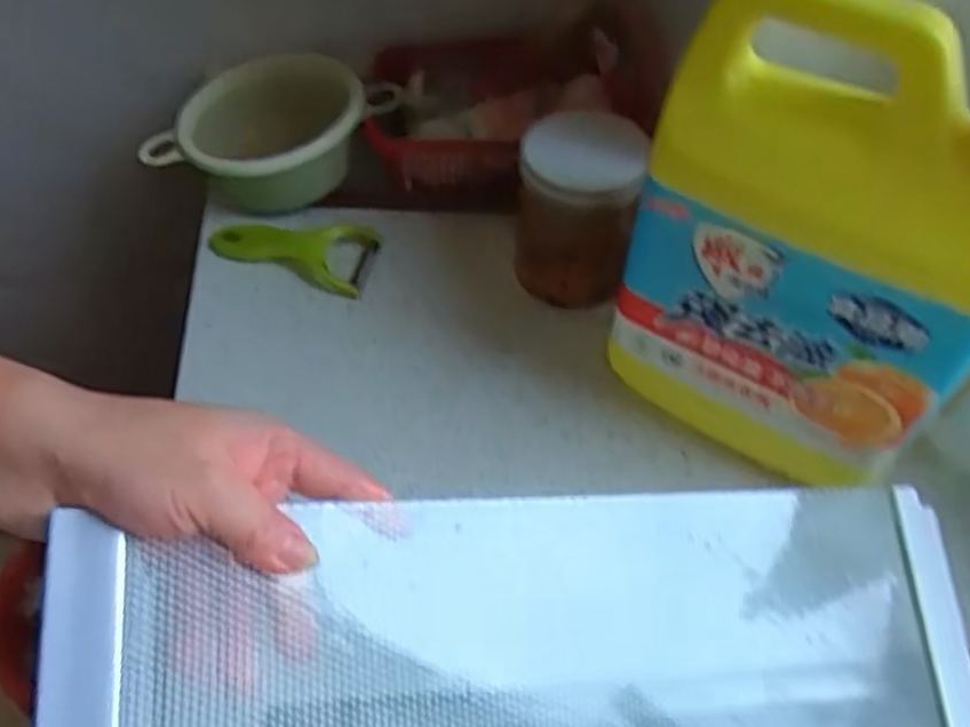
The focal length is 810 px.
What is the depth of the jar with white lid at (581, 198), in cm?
56.3
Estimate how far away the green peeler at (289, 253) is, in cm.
61.7
